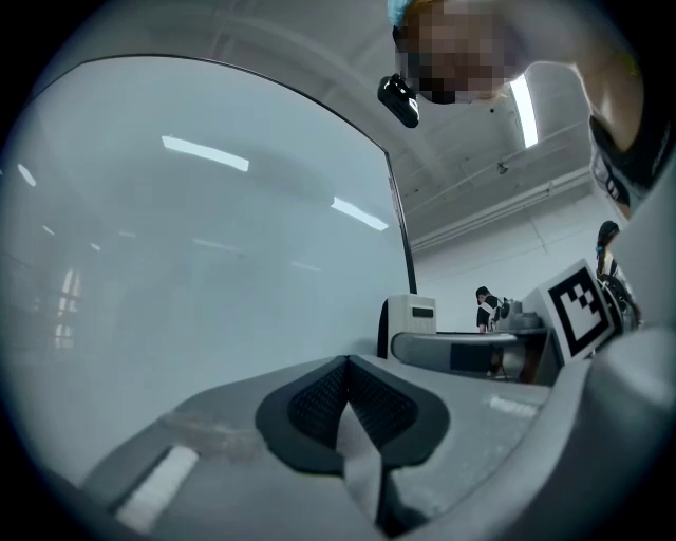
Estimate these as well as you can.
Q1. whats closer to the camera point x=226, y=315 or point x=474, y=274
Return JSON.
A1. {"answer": "point x=226, y=315"}

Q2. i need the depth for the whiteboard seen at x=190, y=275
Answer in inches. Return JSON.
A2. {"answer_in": 4.9}

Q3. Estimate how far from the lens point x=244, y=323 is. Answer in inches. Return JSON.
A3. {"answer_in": 5.8}

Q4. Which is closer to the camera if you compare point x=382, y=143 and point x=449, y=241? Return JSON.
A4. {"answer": "point x=382, y=143"}

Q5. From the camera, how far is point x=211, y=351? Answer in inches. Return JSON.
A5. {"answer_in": 4.8}

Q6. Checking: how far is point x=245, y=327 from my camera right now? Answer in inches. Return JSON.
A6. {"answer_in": 5.8}

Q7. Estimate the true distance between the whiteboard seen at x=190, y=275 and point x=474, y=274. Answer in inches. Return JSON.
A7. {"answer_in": 122.0}

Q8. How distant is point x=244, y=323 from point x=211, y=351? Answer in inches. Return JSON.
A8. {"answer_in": 1.7}

